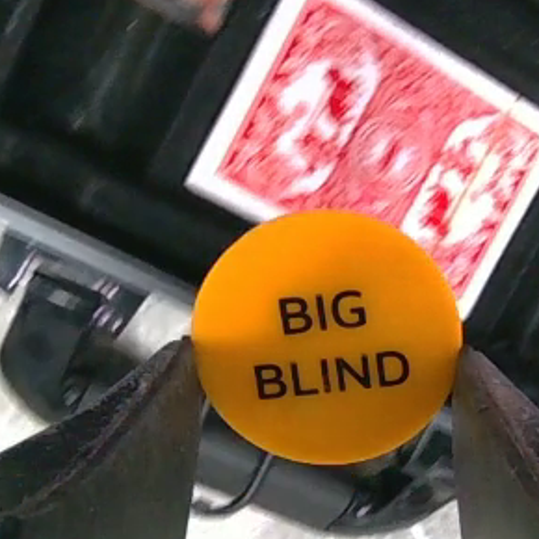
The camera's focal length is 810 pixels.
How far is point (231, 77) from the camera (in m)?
0.21
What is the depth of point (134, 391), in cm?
11.6
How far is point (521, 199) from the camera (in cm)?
23.5
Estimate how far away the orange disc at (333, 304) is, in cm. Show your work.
Actual span ≈ 4.7 cm
Endpoints: (294, 460), (356, 214)
Span in the image = √((356 - 294)² + (460 - 214)²) = 254 px
Distance = focal length · actual span / span in the image = 810 · 4.7 / 254 = 15.0 cm
